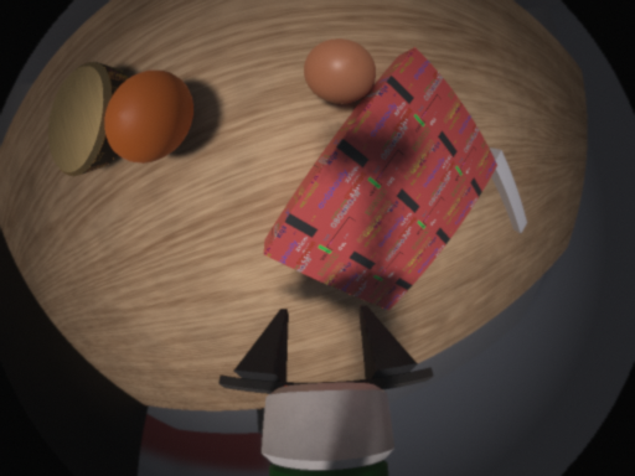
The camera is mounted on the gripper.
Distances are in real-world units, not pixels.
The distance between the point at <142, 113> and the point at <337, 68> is 9.7 cm.
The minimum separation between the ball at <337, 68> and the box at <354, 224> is 0.4 cm.
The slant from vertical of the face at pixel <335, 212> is 90°.
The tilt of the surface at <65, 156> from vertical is 90°.
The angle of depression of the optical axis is 62°.
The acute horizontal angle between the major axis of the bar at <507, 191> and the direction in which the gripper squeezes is 37°.
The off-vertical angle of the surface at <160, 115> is 43°.
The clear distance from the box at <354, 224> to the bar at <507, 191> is 0.6 cm.
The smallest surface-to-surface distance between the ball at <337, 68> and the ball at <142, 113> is 6.6 cm.
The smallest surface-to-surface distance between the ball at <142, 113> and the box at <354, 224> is 8.1 cm.
